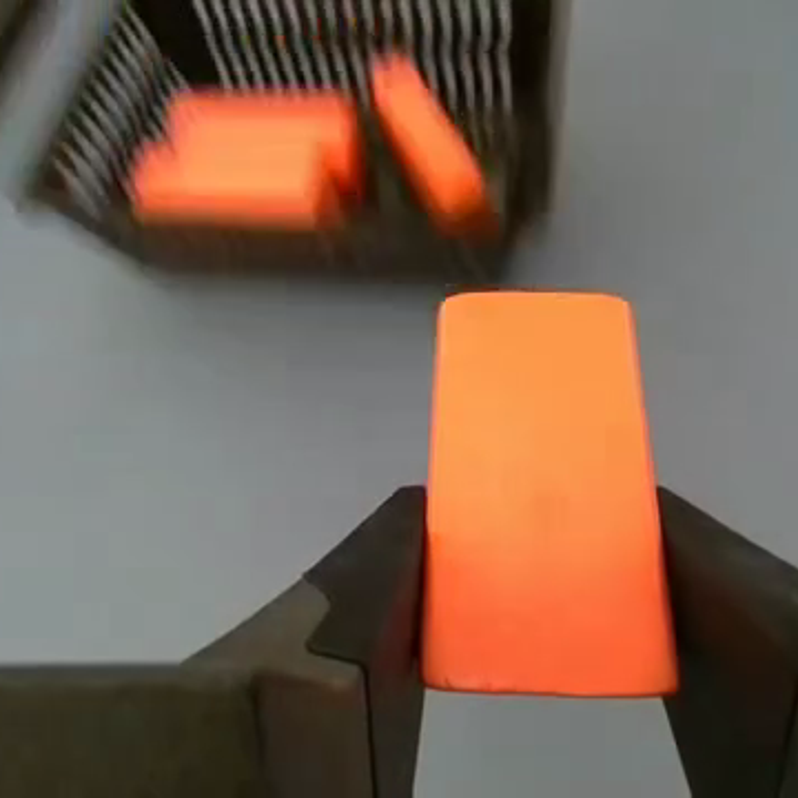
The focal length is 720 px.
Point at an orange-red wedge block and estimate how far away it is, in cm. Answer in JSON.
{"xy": [544, 561], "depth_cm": 8.6}
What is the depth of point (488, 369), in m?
0.10
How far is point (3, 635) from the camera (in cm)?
20.8
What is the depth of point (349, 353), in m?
0.24
